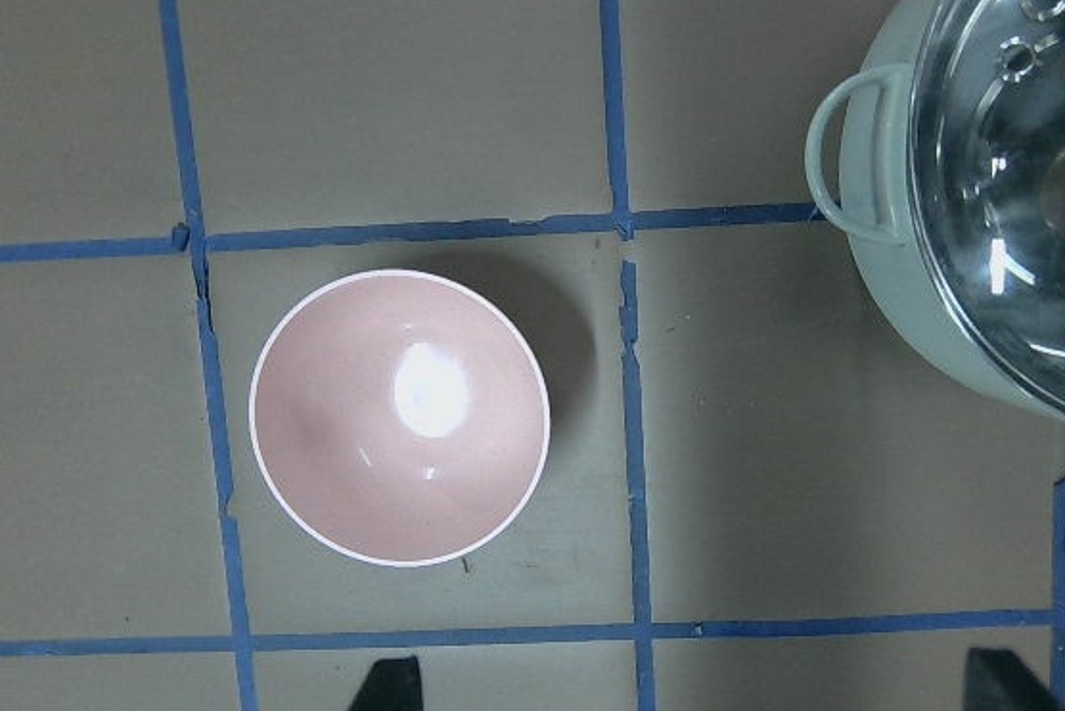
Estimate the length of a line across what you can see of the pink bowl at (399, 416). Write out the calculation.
Physical size ≈ 14.8 cm
Edge pixels: (399, 271), (399, 564)
Size in the image = 564 - 271 = 293 px
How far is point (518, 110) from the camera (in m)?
0.48
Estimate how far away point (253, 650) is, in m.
0.53
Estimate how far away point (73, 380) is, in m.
0.51
